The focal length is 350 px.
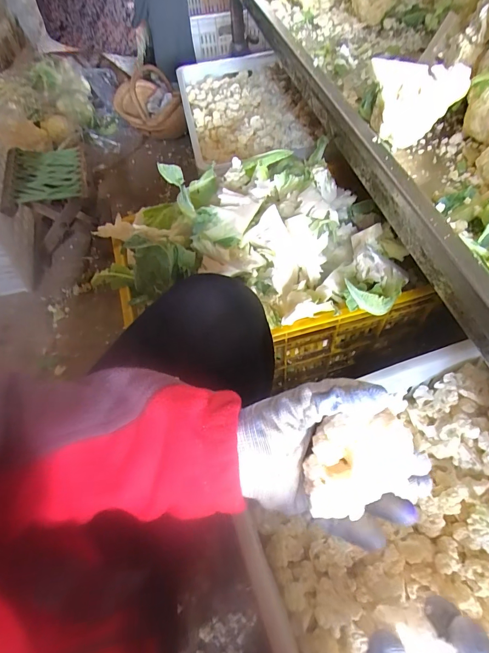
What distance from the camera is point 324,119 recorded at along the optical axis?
0.594 metres

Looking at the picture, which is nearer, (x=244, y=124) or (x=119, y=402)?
(x=119, y=402)

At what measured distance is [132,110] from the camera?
4.365ft

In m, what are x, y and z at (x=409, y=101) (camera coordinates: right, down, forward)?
(0.210, -0.286, 0.448)

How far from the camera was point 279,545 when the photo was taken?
432 mm

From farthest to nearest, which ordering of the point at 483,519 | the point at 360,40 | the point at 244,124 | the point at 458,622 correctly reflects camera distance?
the point at 244,124 > the point at 360,40 > the point at 483,519 > the point at 458,622

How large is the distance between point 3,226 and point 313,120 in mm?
738

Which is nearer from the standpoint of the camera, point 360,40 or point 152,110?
point 360,40

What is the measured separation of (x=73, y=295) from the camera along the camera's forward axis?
910 mm

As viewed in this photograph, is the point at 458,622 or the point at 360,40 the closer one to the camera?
the point at 458,622

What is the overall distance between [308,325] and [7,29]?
2.331 metres

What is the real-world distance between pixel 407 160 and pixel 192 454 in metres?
0.463

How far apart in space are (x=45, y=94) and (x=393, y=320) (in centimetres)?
144.8

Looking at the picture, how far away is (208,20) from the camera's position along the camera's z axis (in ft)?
3.578

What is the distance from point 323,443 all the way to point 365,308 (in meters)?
0.292

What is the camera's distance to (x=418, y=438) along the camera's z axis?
48.0 centimetres

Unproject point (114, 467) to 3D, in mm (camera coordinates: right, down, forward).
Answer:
(-87, 94, 237)

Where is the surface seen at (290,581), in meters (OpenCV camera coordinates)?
(0.054, 0.296, 0.410)

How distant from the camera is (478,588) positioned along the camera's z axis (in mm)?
374

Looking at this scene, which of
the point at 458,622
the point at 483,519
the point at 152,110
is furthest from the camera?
the point at 152,110

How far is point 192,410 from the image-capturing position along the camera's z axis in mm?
241

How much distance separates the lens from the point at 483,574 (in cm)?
37.4

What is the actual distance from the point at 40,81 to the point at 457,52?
142.2 cm
